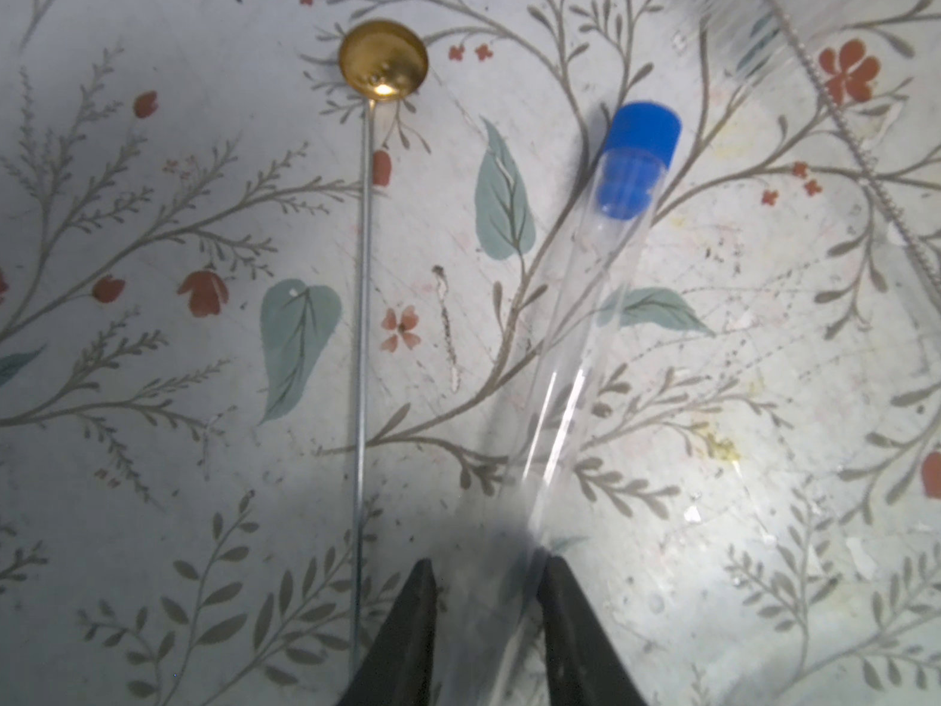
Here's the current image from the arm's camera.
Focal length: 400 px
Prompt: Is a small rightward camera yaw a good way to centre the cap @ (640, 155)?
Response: Yes

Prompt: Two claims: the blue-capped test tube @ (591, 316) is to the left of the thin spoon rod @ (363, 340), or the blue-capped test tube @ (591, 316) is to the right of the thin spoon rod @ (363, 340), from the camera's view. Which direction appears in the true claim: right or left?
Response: Right

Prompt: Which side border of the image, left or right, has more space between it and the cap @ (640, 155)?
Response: Left

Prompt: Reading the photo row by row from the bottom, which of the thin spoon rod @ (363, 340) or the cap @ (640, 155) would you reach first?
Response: The thin spoon rod

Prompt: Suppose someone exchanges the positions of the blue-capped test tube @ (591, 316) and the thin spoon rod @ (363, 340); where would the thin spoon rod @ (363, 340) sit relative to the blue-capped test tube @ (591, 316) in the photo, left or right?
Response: Right

